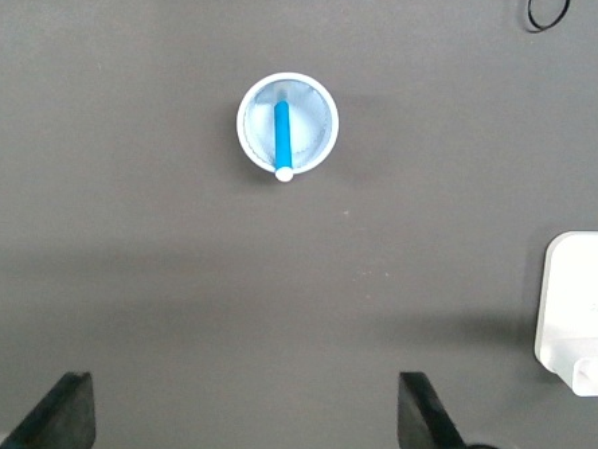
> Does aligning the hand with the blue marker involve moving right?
Yes.
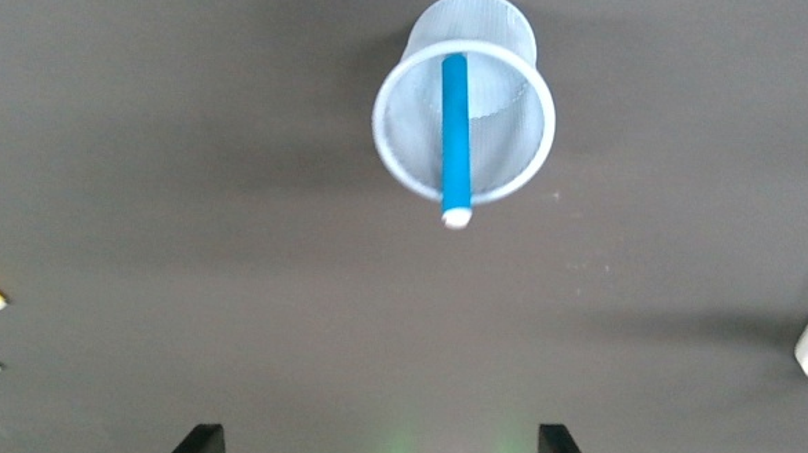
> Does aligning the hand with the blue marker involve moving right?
Yes.
